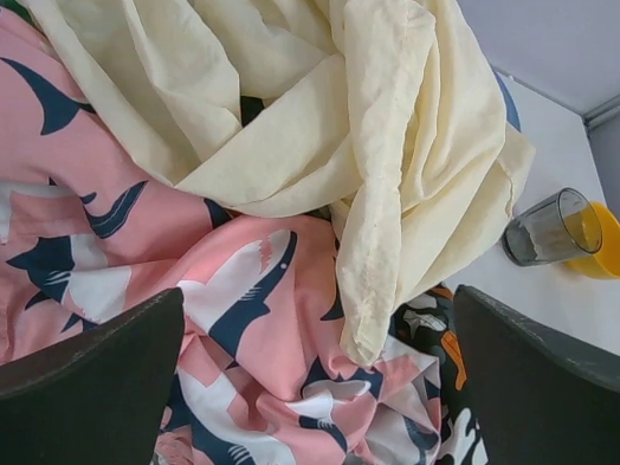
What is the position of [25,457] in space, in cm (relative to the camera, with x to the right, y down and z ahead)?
(-4.4, 3.4, 6.7)

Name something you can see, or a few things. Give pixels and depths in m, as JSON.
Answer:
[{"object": "cream cloth", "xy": [297, 90], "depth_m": 0.211}]

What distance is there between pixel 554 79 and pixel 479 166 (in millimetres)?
665

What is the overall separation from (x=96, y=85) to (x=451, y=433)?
0.293 metres

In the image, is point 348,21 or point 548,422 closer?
point 548,422

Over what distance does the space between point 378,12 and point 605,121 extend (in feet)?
2.862

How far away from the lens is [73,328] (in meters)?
0.213

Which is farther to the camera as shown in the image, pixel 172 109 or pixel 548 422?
pixel 172 109

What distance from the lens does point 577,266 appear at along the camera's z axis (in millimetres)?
606

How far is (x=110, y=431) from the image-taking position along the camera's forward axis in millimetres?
93

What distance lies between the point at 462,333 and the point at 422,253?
122mm

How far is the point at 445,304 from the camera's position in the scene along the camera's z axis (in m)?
0.349

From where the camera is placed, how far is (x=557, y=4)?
25.02 inches

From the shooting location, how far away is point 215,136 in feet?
0.689

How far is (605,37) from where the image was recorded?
68.8 centimetres

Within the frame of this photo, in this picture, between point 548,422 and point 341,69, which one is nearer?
point 548,422

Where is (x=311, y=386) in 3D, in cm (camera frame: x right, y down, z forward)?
(0.2, 9.0, 25.7)

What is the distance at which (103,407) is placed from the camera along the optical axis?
9.1 cm
